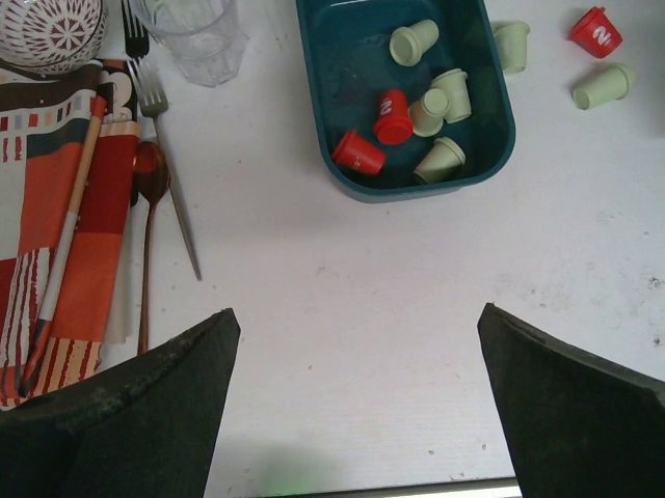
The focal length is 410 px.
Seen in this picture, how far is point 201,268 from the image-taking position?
1.248 ft

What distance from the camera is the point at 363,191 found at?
329 mm

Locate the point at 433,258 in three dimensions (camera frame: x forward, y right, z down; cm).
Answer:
(38.7, 9.6, 0.8)

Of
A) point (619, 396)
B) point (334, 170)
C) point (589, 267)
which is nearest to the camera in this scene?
point (619, 396)

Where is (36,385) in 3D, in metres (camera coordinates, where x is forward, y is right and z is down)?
(0.336, -0.247, 0.113)

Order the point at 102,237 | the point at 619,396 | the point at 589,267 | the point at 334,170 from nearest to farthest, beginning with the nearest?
the point at 619,396
the point at 334,170
the point at 102,237
the point at 589,267

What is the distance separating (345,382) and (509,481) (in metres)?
0.168

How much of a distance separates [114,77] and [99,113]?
0.141 feet

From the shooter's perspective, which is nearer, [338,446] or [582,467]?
[582,467]

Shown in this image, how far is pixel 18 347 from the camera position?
1.062 ft

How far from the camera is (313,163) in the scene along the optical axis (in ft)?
1.310

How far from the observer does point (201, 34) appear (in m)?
0.322

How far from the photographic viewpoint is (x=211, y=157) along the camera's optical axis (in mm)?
398

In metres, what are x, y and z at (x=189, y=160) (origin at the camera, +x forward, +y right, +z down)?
(0.397, -0.140, -0.089)

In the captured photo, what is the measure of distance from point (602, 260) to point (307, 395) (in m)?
0.310

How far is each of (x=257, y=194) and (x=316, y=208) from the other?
5.9cm

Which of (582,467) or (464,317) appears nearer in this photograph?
(582,467)

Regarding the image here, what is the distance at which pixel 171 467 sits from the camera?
0.093m

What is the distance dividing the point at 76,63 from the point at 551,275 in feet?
1.587

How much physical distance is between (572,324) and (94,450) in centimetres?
41.2

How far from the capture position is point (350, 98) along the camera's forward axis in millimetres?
408

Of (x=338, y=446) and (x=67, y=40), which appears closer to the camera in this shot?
(x=338, y=446)

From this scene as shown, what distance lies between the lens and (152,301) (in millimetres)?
374
